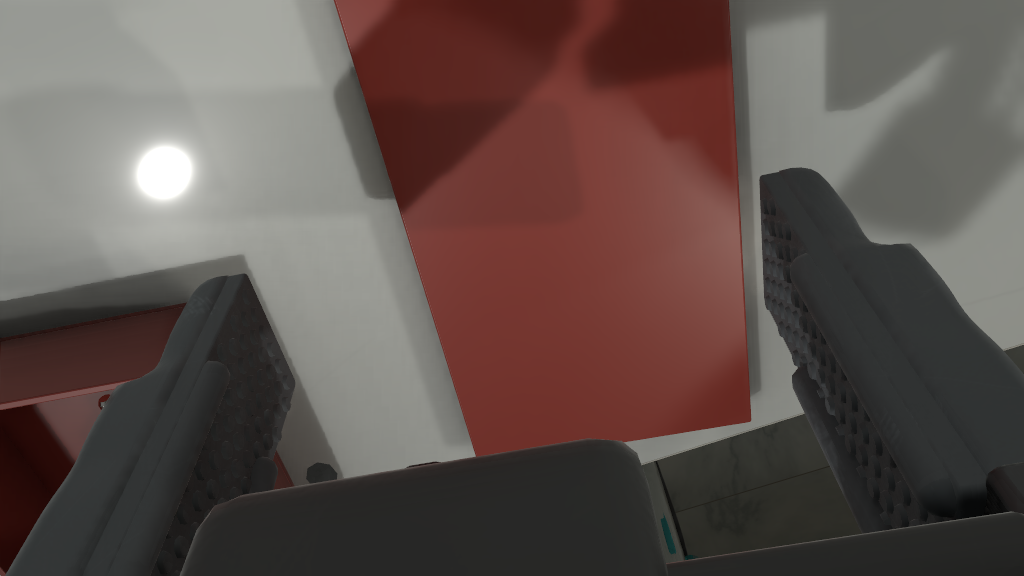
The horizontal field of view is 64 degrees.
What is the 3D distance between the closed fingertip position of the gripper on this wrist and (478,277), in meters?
0.04

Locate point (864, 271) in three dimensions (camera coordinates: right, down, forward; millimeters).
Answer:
(49, -2, 115)

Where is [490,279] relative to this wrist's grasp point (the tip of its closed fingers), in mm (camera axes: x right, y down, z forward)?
(-5, -2, 41)

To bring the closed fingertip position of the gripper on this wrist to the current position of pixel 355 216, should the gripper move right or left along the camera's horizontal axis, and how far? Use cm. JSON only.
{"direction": "left", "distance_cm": 3.7}

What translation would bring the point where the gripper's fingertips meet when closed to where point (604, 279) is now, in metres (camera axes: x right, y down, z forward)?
(0.023, -0.002, 0.041)

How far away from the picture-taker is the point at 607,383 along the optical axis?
21.8 cm

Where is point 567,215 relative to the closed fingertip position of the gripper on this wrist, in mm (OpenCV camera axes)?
(13, -16, 31)

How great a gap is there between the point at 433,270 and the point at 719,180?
0.07 m

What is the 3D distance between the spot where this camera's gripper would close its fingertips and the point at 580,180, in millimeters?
39

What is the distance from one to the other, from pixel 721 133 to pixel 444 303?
2.99 inches

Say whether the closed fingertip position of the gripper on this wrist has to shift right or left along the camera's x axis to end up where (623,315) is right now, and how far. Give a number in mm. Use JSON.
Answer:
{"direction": "right", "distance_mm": 28}

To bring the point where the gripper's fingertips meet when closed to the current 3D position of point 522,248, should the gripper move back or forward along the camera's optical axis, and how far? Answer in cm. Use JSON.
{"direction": "forward", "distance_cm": 3.6}

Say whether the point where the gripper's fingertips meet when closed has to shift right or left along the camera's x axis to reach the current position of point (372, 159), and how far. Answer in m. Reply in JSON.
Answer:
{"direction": "left", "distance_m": 0.032}

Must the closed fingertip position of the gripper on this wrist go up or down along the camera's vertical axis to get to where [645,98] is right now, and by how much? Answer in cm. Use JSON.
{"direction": "up", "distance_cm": 4.0}

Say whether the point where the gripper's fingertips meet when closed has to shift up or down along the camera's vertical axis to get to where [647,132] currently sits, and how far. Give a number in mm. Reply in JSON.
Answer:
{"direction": "up", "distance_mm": 33}

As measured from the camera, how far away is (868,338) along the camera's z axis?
0.10 meters

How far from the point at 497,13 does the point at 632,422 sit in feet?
0.38

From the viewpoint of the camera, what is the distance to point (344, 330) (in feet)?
0.71

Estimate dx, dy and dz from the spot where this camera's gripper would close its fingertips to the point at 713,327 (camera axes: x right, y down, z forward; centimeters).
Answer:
(5.1, 1.0, 5.0)

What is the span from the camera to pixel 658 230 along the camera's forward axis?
0.19 m
